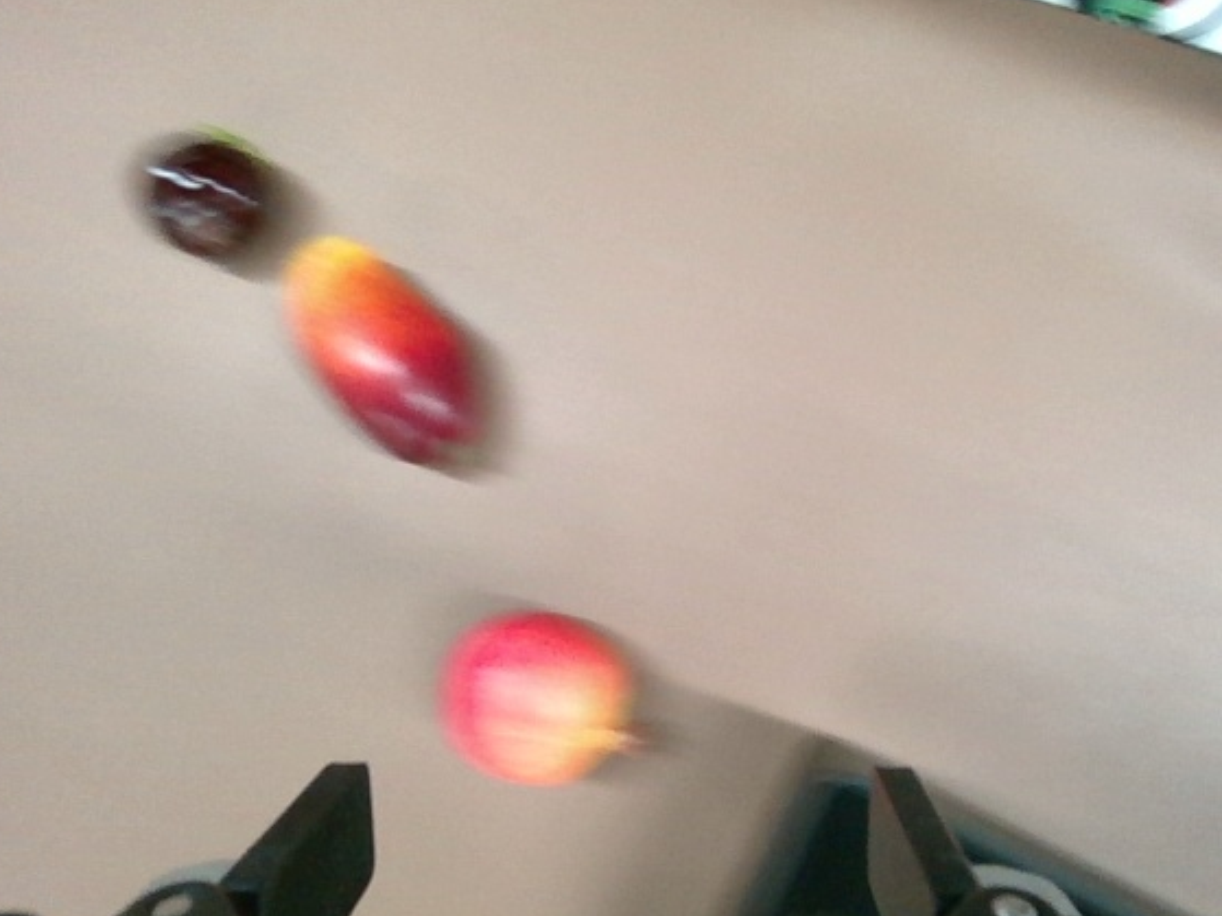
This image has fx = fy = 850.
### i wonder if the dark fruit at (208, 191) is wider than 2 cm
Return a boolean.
True

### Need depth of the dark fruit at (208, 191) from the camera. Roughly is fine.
Around 41 cm.

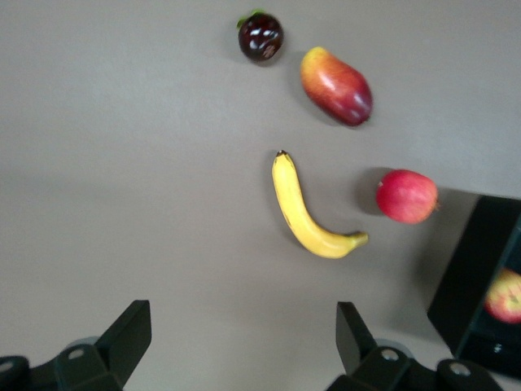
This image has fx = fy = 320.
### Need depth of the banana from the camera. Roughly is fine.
Around 47 cm.

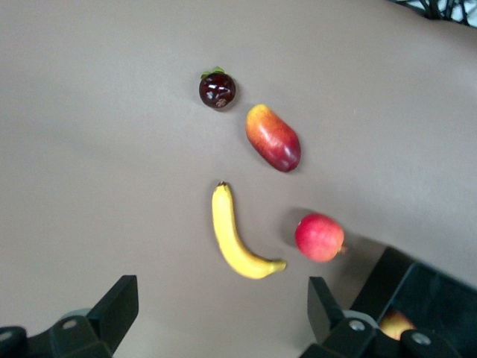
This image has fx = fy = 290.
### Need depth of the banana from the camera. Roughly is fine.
Around 50 cm.

